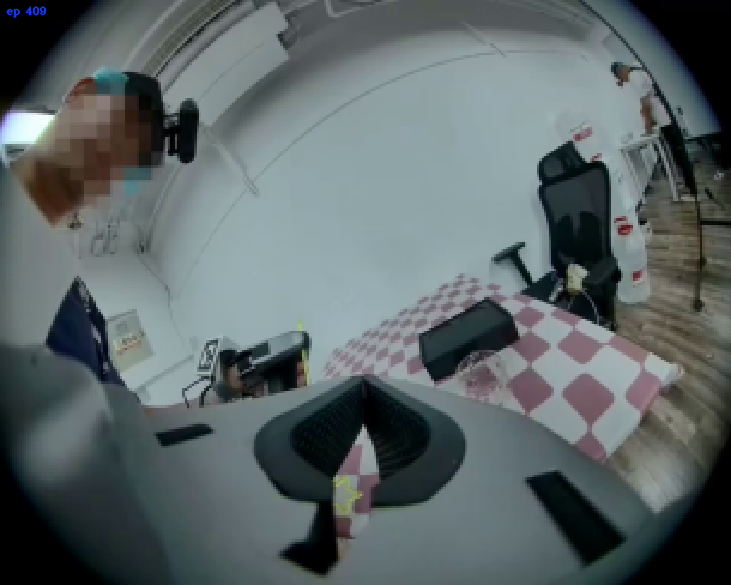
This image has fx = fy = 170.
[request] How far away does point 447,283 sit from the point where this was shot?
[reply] 38.3 inches
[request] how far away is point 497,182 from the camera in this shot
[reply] 32.2 inches
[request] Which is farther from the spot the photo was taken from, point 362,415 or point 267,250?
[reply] point 267,250
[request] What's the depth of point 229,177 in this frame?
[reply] 41.3 inches
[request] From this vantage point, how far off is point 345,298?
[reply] 42.8 inches
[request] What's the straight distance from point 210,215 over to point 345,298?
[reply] 55.6 inches
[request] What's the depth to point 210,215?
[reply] 44.6 inches
